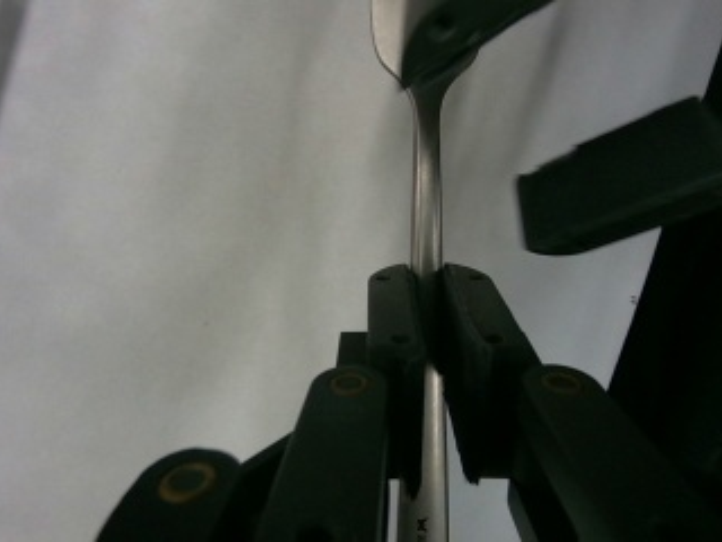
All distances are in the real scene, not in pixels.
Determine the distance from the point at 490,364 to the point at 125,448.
13.7cm.
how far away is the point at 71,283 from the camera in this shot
15.1cm.
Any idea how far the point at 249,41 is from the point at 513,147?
9.1cm.
